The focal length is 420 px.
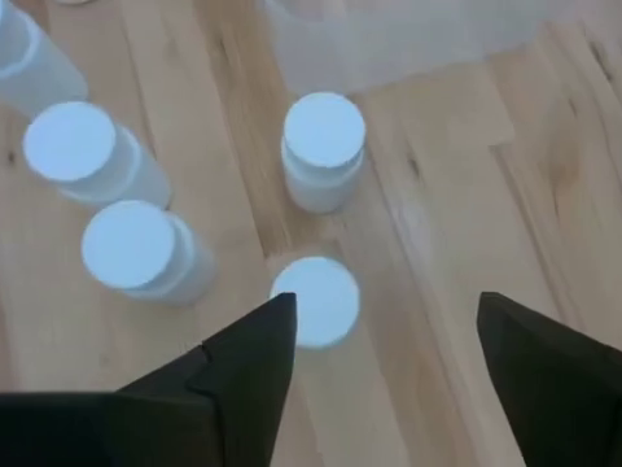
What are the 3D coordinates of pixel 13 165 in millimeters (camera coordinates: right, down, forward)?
(-167, -38, 252)

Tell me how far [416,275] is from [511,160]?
0.319 feet

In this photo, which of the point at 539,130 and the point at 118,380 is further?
the point at 539,130

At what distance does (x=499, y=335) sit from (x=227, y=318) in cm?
17.0

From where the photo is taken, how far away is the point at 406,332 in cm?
23.3

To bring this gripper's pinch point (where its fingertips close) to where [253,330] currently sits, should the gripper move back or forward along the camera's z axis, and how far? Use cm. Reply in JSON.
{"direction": "back", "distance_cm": 2.5}

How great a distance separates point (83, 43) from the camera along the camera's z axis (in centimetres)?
27.0

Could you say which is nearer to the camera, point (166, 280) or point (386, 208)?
point (166, 280)

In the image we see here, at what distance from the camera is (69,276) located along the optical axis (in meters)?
0.239

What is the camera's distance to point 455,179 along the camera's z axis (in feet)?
0.831

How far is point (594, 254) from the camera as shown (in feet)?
0.800

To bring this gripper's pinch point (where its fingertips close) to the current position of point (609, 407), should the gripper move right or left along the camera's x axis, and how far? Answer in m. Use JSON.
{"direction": "right", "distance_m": 0.023}

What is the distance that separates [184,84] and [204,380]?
0.782 ft

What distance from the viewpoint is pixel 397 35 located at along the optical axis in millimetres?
274

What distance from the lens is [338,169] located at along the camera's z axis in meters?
0.184

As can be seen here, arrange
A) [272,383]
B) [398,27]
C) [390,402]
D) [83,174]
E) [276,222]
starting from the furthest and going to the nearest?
[398,27]
[276,222]
[390,402]
[83,174]
[272,383]

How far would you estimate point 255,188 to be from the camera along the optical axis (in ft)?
0.822

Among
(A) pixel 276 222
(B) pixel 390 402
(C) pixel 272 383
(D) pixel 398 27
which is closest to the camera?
(C) pixel 272 383

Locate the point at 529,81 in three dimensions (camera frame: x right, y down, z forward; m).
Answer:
(0.145, -0.101, 0.269)

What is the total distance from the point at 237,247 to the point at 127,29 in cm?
15.6

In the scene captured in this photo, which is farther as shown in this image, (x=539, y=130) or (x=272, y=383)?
(x=539, y=130)

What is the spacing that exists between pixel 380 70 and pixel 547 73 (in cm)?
11.4

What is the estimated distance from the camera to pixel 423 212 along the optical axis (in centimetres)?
24.9

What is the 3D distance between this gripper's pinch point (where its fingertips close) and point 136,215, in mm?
114

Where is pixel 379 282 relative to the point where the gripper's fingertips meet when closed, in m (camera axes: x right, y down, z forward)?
(0.019, 0.008, 0.132)

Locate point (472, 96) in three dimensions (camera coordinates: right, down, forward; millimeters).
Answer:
(104, -88, 266)

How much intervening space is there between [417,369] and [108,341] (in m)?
0.167
